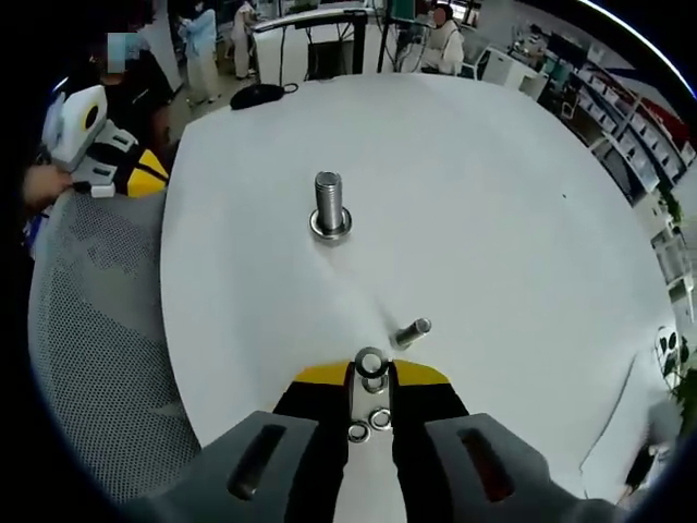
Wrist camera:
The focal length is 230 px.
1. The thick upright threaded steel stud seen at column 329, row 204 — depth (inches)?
6.6 in.
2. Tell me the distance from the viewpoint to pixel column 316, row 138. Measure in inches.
10.9 in.
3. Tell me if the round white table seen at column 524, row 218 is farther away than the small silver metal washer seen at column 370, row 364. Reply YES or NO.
YES.
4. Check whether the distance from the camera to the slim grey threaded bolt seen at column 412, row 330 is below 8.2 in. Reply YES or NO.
YES.
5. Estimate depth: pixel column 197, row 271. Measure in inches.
7.2 in.
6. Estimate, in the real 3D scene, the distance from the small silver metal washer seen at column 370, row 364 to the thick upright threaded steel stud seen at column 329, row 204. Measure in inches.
4.5 in.
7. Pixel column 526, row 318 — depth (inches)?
7.2 in.
